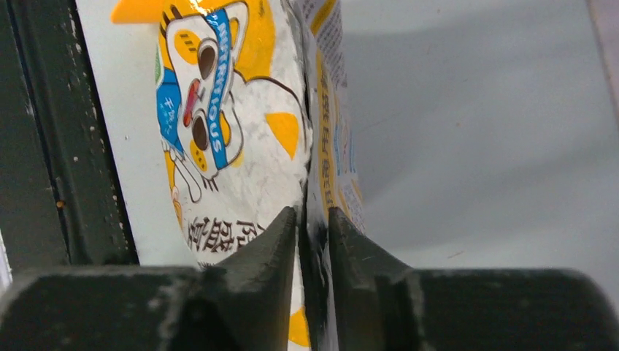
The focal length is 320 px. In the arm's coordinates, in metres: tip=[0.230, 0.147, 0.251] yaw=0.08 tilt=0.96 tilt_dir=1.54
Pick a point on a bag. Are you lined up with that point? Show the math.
Bag: pixel (234, 124)
Where the gripper would land, going straight down: (310, 213)
Error right in the image ≈ -0.038 m
Error up in the image ≈ 0.047 m
Image right, in the arm's axes = (cos(yaw), sin(yaw)) = (cos(0.08), sin(0.08)) = (0.997, 0.080)
Image up, in the arm's axes = (-sin(yaw), cos(yaw)) = (-0.080, 0.997)
Move = error right * image right + error up * image up = -0.038 * (0.997, 0.080) + 0.047 * (-0.080, 0.997) = (-0.042, 0.044) m
New position = tip + move = (0.230, 0.147) + (-0.042, 0.044) = (0.188, 0.191) m
Distance to move = sqrt((-0.042)^2 + 0.044^2) = 0.061 m
Lined up (within 0.02 m)? 0.061 >= 0.02, so no
